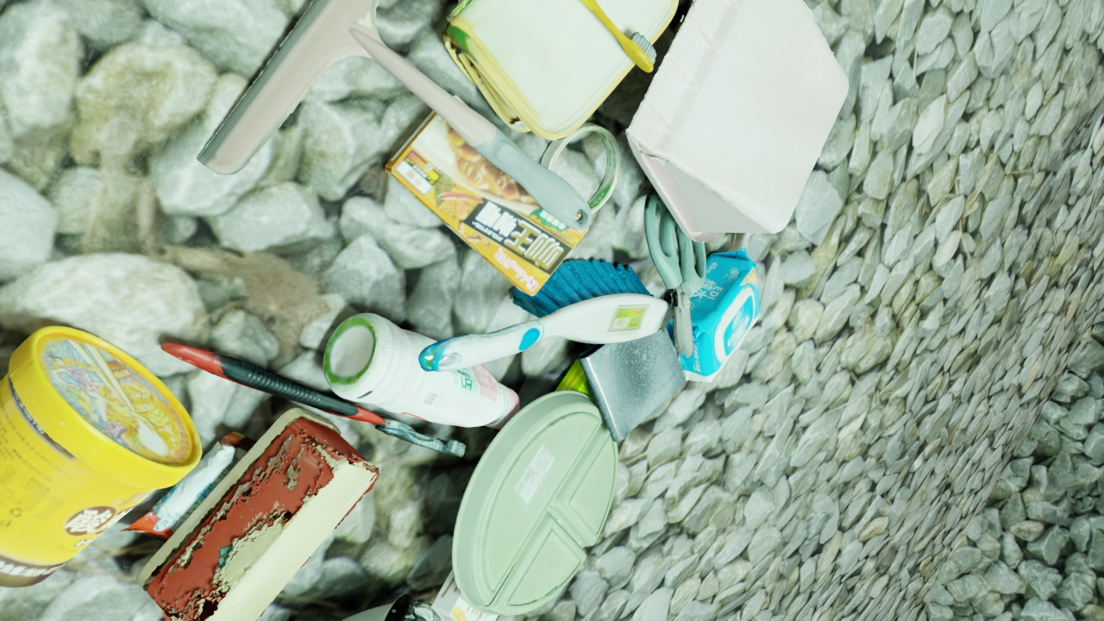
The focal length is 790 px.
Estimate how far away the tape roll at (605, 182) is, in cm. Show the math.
Edges: (549, 142), (608, 199)
Real span across the line of sight ≈ 7.3 cm
Span in the image = sqrt((608 - 549)^2 + (199 - 142)^2) = 82 px
Depth = focal length * real span / span in the image = 790 * 7.3 / 82 = 70.3 cm
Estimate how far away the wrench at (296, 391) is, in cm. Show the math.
Edges: (161, 345), (466, 449)
Real span across the line of sight ≈ 25.1 cm
Span in the image = sqrt((466 - 161)^2 + (449 - 345)^2) = 322 px
Depth = focal length * real span / span in the image = 790 * 25.1 / 322 = 61.6 cm
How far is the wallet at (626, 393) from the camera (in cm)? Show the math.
Edges: (588, 350), (626, 436)
Real span across the line of sight ≈ 9.6 cm
Span in the image = sqrt((626 - 588)^2 + (436 - 350)^2) = 94 px
Depth = focal length * real span / span in the image = 790 * 9.6 / 94 = 80.7 cm
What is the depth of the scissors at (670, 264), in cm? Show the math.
Edges: (648, 195), (692, 353)
Real span across the line of sight ≈ 16.3 cm
Span in the image = sqrt((692 - 648)^2 + (353 - 195)^2) = 164 px
Depth = focal length * real span / span in the image = 790 * 16.3 / 164 = 78.5 cm
